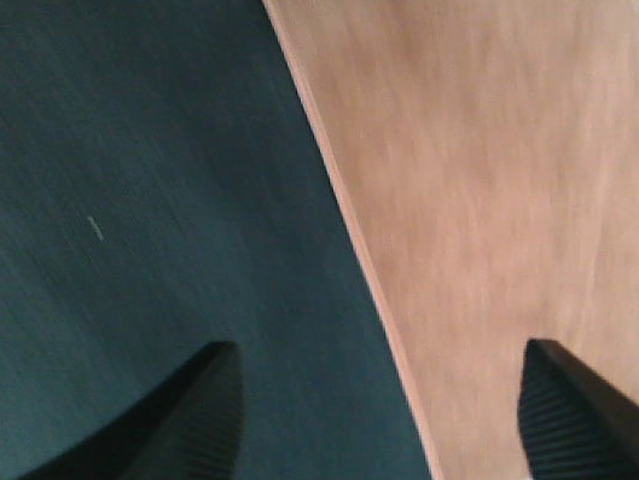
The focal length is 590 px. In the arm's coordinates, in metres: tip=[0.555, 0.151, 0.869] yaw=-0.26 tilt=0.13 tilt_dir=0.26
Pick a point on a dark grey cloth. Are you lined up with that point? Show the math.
Dark grey cloth: at (169, 223)
Going straight down, the gripper lands at: (339, 213)
Offset right in the picture ≈ -0.066 m
Offset up in the picture ≈ -0.002 m
Picture right, in the arm's axes = (cos(yaw), sin(yaw)) = (cos(-0.26), sin(-0.26)) = (0.966, -0.257)
Picture up, in the arm's axes = (-sin(yaw), cos(yaw)) = (0.257, 0.966)
Move = offset right × picture right + offset up × picture up = -0.066 × (0.966, -0.257) + (-0.002) × (0.257, 0.966) = (-0.064, 0.015) m
Goal = tip + move = (0.555, 0.151) + (-0.064, 0.015) = (0.491, 0.166) m
Distance to move = √((-0.064)² + 0.015²) = 0.066 m
Lined up (within 0.02 m)? 0.066 ≥ 0.02, so no
